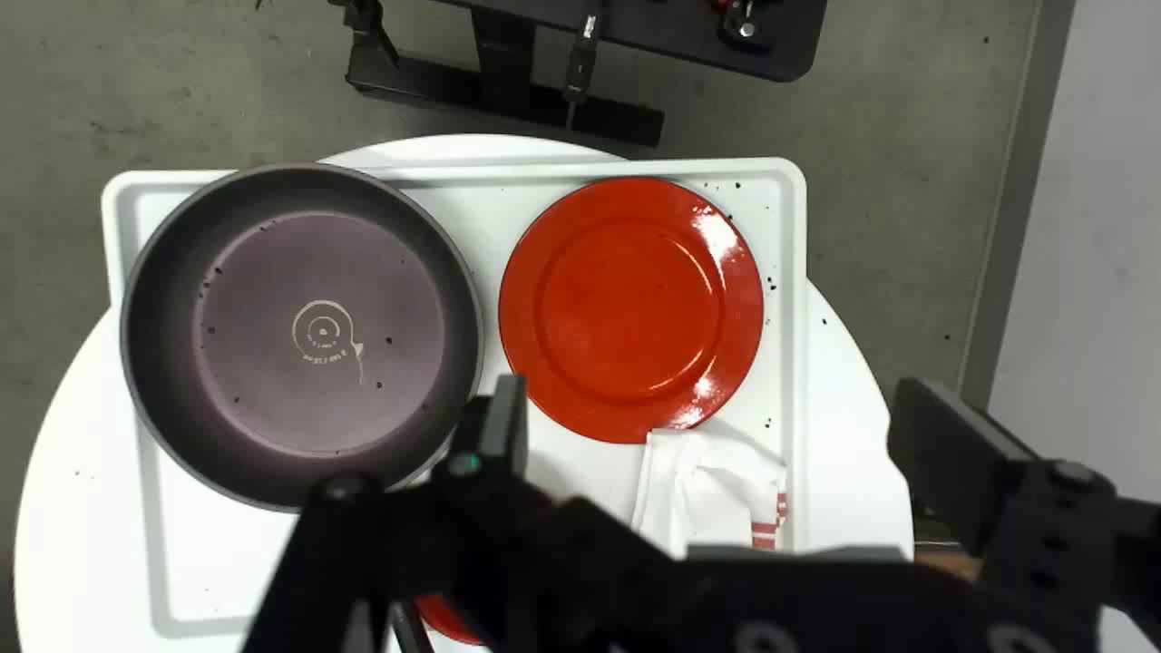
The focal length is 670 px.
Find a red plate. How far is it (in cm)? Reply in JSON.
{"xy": [632, 309], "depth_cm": 64.9}
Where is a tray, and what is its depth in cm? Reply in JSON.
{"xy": [793, 363], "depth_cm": 66.7}
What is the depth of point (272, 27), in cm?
131.8
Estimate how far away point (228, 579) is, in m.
0.660
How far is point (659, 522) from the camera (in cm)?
65.4
